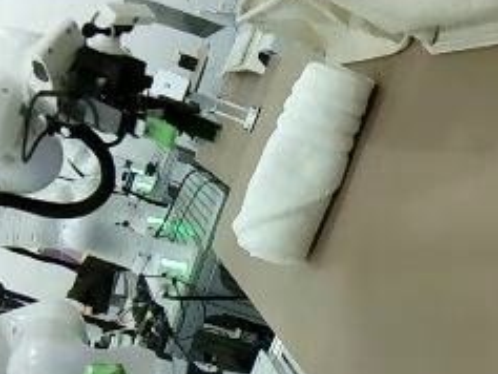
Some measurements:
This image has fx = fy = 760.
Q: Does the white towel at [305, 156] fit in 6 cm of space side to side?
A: No.
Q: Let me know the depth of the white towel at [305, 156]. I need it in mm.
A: 748 mm.
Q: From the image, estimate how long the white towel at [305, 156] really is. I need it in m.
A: 0.207 m.
